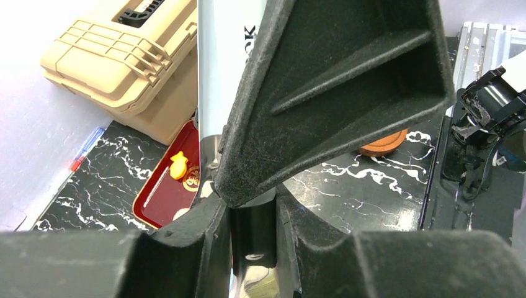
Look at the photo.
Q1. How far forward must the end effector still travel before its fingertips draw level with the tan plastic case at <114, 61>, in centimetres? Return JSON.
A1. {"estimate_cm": 30.6}

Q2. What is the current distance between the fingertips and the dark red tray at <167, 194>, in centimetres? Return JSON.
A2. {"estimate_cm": 44.4}

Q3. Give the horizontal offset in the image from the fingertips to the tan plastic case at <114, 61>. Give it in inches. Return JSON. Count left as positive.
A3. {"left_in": 9.1}

